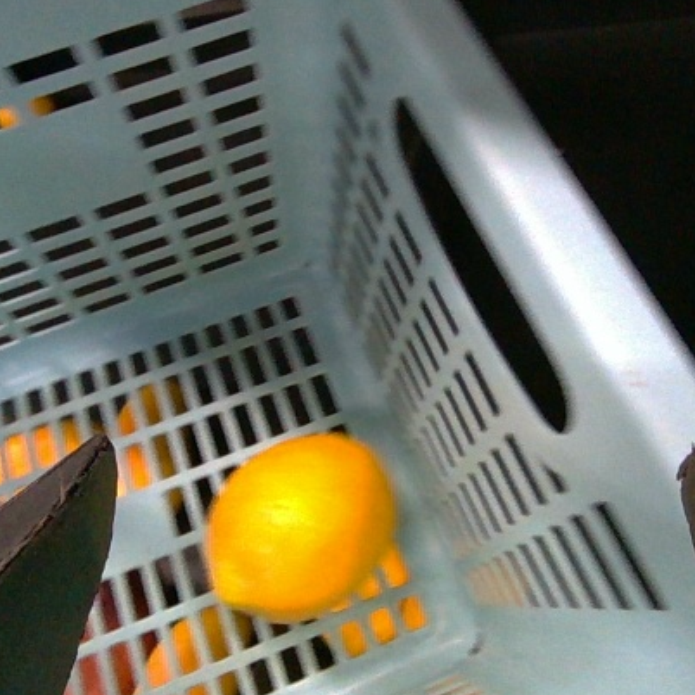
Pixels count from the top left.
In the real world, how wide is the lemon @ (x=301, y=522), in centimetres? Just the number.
7.8
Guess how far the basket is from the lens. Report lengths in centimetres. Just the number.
31.4
